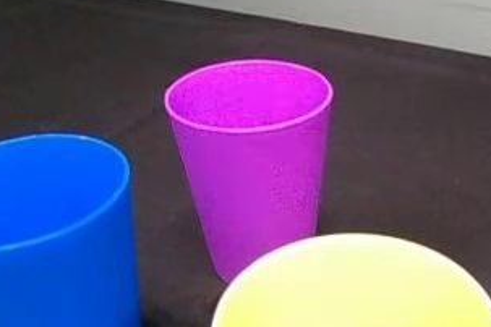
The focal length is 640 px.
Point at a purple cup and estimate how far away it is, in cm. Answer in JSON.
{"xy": [250, 204], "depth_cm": 23.6}
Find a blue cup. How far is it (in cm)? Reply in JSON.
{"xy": [20, 224], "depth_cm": 22.1}
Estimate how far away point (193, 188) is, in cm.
24.9
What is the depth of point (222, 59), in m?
0.487
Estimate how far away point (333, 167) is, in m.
0.354
